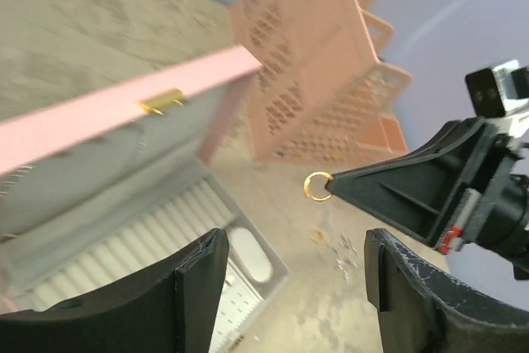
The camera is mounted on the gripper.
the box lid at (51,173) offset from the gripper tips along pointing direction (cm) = 8
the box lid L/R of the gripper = left
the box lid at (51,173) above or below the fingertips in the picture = above
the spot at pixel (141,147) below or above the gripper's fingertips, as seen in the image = above
